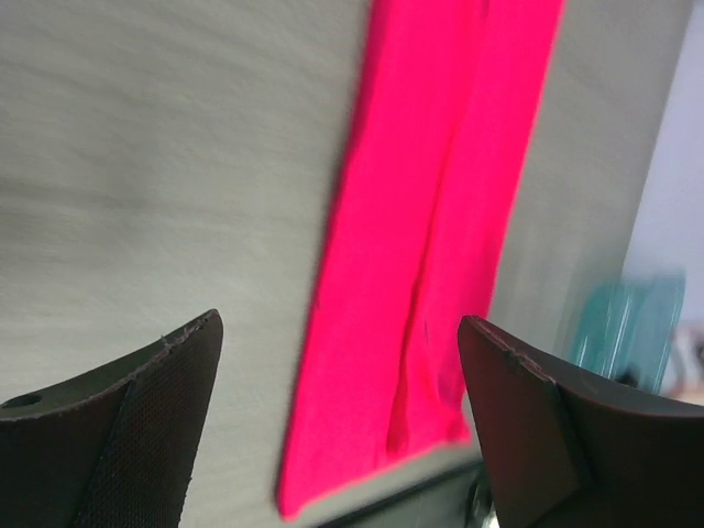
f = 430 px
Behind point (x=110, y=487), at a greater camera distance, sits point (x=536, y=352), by 1.1 in.
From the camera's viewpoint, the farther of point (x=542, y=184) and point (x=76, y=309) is point (x=542, y=184).
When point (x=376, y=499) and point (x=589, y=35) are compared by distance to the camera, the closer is point (x=376, y=499).
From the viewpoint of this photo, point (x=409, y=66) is 11.5 in away.
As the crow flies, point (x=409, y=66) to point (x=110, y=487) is 11.4 in.
